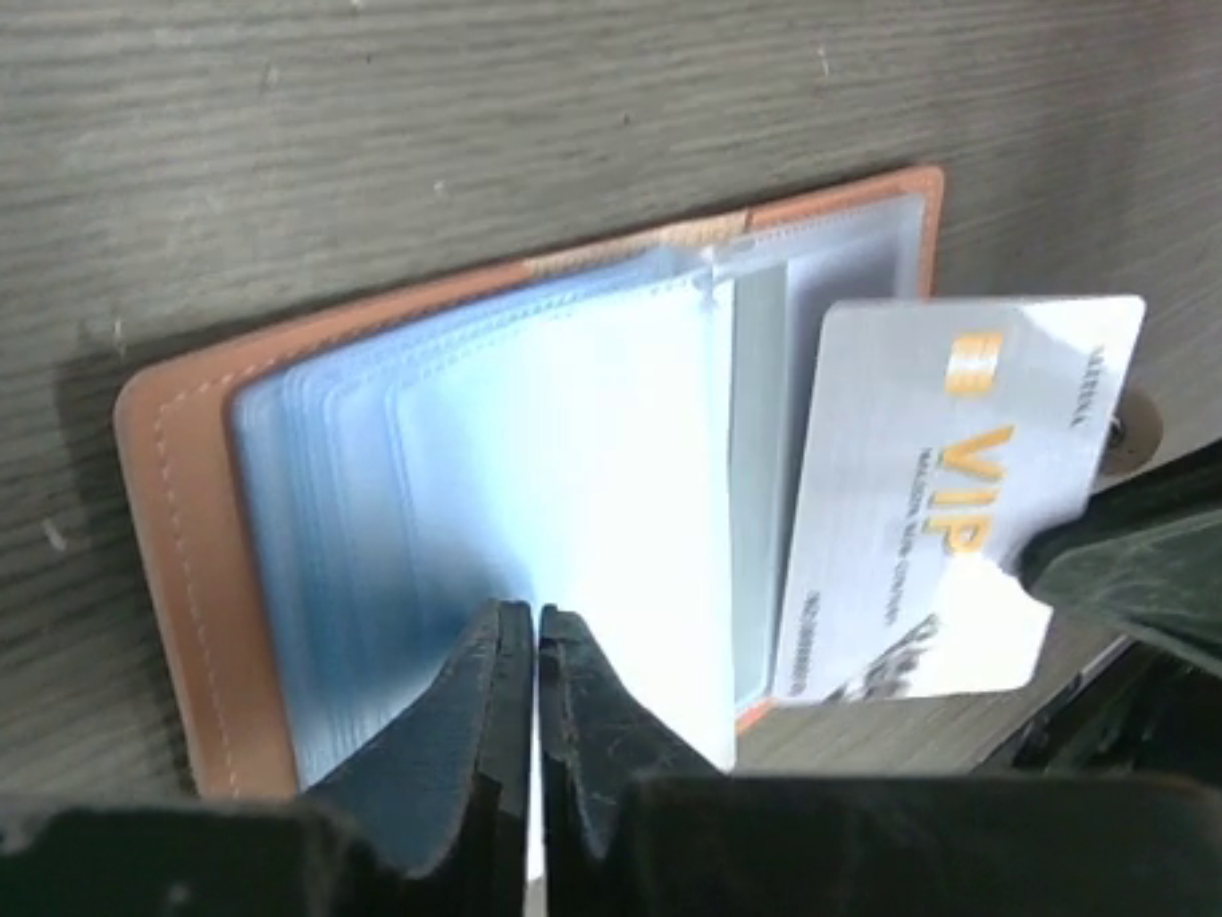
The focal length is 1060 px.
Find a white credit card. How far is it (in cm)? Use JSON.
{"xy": [960, 419], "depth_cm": 18.4}
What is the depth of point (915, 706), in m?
0.28
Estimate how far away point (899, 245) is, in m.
0.19
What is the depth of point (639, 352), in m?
0.15
